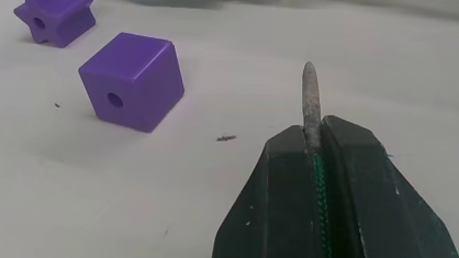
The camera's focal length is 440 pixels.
Would a 7cm slot accommodate the purple cube at (132, 79) widthwise? (yes/no)
Answer:
Yes.
Please tell me the depth of the purple cube at (132, 79) as seen from the camera.
Answer:
17.1cm.
